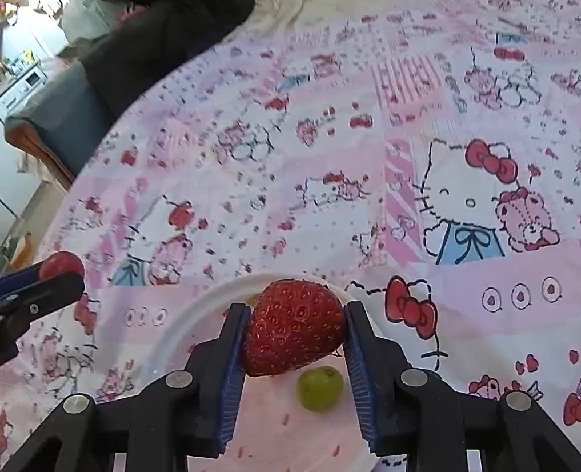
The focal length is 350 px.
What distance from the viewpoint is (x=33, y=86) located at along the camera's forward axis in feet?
6.884

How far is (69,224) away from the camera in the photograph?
0.419 meters

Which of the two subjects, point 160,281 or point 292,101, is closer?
point 160,281

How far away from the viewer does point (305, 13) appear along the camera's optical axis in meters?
0.819

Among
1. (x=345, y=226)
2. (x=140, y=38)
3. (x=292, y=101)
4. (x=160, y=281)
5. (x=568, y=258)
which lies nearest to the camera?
(x=568, y=258)

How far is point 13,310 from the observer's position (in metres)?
0.128

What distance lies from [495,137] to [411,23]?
0.360 metres

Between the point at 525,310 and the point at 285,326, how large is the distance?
0.585ft

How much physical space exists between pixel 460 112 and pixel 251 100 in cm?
30.9

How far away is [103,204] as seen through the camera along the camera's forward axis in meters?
0.428

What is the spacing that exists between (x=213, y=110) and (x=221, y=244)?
0.272 meters

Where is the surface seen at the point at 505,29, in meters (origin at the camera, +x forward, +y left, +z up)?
(0.391, -0.325, 0.310)

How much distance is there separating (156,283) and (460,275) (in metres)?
0.270

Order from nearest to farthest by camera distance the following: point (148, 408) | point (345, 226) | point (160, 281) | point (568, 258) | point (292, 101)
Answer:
point (148, 408) < point (568, 258) < point (345, 226) < point (160, 281) < point (292, 101)

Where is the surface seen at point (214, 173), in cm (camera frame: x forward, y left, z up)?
(41.6, 9.2, 7.5)

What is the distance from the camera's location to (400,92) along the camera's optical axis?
1.249ft

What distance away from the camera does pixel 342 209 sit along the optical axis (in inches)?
12.29

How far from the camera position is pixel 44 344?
0.330 metres

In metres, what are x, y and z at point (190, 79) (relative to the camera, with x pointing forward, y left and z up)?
(0.559, 0.177, 0.274)

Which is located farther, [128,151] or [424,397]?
[128,151]

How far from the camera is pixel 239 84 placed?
1.829ft

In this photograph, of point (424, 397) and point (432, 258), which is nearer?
point (424, 397)

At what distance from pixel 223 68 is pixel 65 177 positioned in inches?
13.66
